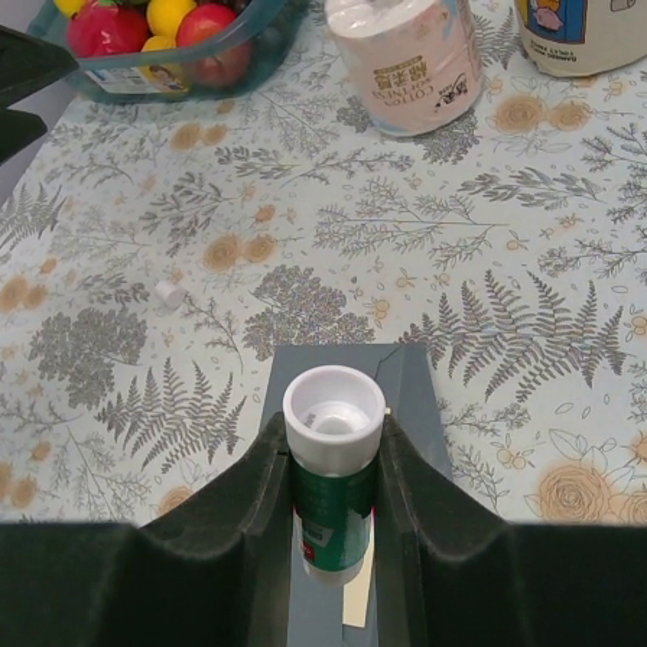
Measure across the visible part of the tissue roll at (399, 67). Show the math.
Real size ≈ 11.1 cm
Edges: (347, 67), (480, 67)
Apparent size = 480 - 347 = 133 px
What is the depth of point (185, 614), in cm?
5.0
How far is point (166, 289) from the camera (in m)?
0.539
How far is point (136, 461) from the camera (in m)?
0.478
